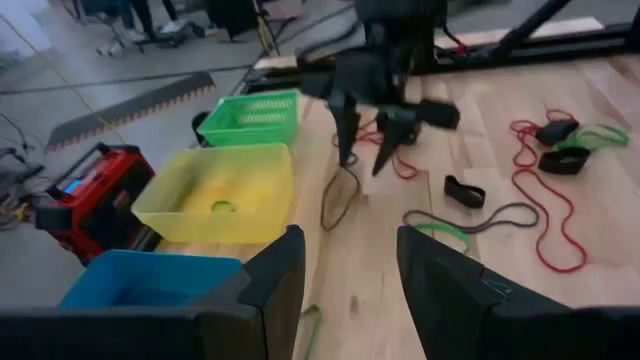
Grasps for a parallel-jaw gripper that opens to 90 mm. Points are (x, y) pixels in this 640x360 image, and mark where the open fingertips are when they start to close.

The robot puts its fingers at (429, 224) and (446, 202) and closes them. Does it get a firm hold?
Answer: No

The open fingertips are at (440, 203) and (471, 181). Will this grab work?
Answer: Yes

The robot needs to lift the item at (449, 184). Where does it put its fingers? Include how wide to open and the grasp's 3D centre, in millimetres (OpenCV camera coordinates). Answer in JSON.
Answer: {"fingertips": [[449, 212], [475, 179]], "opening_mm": 66, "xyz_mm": [170, 15, 392]}

